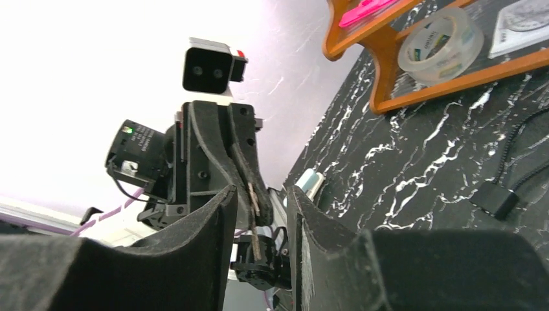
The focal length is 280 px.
What's the range from the camera to the spot at pixel column 474, row 203? Measure in cm. Digits only.
32.4
What's the range from the camera to the spot at pixel column 300, row 123? Measure in cm. Digits only.
78.6
What's the range from the camera to the spot at pixel column 346, row 163? Measure in cm. Digits only.
58.7
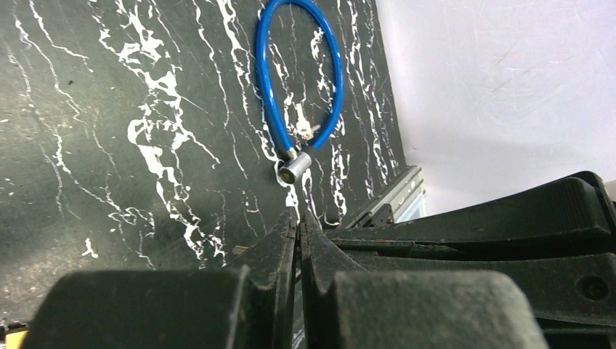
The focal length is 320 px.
What's the range from the camera to the spot at pixel column 83, row 180? Measure in cm. Digits only.
22.9
What's the range from the camera to the spot at pixel column 269, row 266? Measure in cm. Digits only.
7.9
What's the range from the camera to the spot at pixel column 204, row 139? Measure in cm. Digits only.
30.9
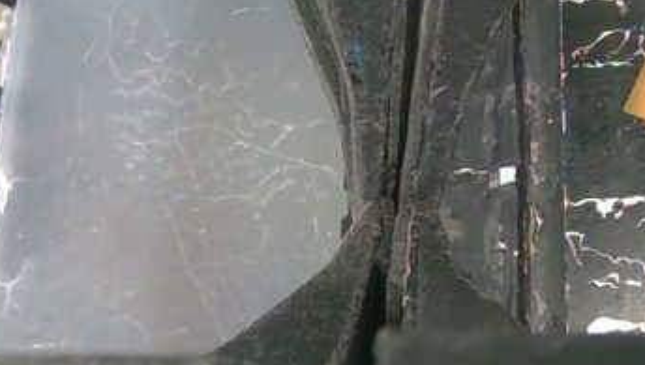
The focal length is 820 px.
What's the range from the camera to the spot at pixel column 539, row 195? Measure in cm. Digits only.
45.1
What's the range from the camera to the spot at pixel column 342, row 281? Measure in cm. Digits only.
10.1
What's the range from the camera to the spot at pixel column 595, row 92? Measure in cm. Digits only.
43.9
